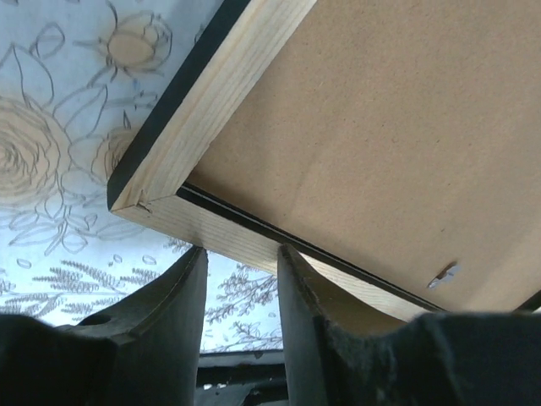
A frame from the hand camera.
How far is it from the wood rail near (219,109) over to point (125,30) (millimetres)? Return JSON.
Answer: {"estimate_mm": 35}
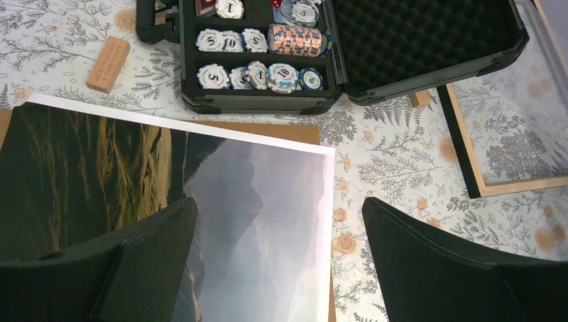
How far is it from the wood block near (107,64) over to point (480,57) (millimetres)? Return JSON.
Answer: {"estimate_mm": 460}
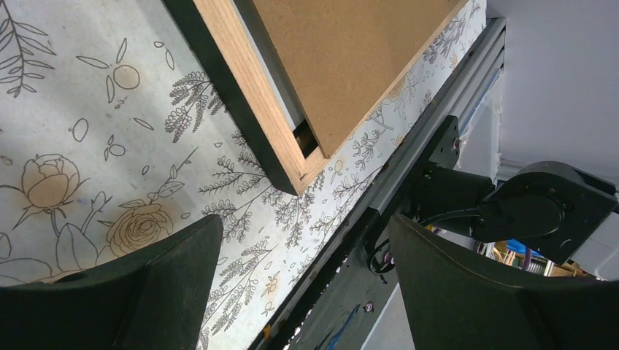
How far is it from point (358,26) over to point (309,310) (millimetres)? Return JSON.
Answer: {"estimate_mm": 203}
